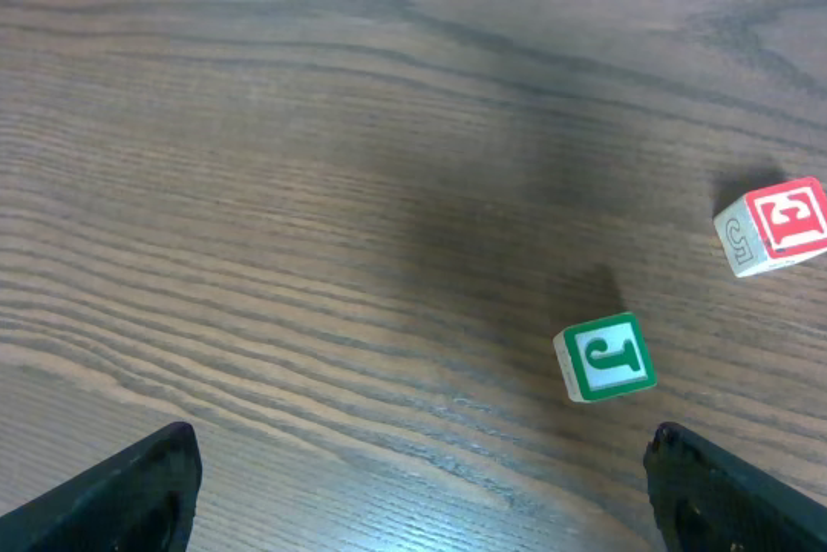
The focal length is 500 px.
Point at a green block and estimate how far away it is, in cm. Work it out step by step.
Position in the image: (601, 345)
Endpoints: (595, 321), (613, 396)
Size in the image = √((613 − 595)² + (396 − 321)²) = 77 px
True size ≈ 2.9 cm
Depth = focal length × true size / size in the image = 500 × 2.9 / 77 = 18.8 cm
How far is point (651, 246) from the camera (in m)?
0.232
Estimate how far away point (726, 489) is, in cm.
6.9
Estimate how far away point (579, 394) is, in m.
0.196
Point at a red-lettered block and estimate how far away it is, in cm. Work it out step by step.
Position in the image: (777, 227)
Endpoints: (765, 188), (790, 264)
Size in the image = √((790 − 765)² + (264 − 188)²) = 80 px
True size ≈ 3.2 cm
Depth = focal length × true size / size in the image = 500 × 3.2 / 80 = 20.0 cm
